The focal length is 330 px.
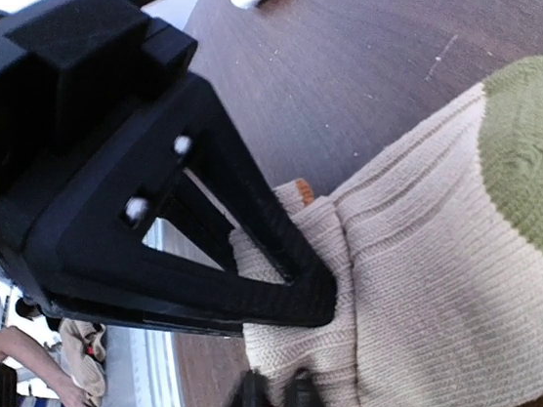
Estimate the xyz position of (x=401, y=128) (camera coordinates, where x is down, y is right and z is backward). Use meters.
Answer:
(-0.024, 0.041, -0.097)

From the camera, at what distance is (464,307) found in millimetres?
63

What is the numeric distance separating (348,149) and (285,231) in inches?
1.69

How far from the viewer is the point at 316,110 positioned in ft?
0.449

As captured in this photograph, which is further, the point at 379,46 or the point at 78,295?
the point at 379,46

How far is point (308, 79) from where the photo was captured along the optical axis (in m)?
0.147

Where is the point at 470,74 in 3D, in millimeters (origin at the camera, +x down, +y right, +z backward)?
(-37, 57, -78)

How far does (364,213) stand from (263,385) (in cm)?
5.6

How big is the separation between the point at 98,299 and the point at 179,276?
1.9cm

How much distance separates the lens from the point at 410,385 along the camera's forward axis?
0.069 m

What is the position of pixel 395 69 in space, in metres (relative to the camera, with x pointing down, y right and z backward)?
(-0.046, 0.043, -0.103)

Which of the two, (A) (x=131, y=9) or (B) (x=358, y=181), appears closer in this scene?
(A) (x=131, y=9)

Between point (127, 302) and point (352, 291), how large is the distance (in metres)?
0.062

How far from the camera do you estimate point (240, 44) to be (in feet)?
0.766

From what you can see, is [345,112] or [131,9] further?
[345,112]

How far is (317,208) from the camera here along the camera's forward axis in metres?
0.107

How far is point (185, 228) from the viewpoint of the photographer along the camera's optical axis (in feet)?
0.379

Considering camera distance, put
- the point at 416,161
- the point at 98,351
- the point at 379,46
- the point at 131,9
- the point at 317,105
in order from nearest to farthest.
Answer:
the point at 131,9
the point at 416,161
the point at 379,46
the point at 317,105
the point at 98,351

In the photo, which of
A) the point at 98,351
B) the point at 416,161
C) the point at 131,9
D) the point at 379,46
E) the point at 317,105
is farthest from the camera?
the point at 98,351

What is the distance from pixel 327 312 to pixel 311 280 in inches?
0.43

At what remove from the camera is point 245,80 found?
0.208m

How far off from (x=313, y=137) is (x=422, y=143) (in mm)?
58

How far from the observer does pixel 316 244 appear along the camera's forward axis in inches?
4.06
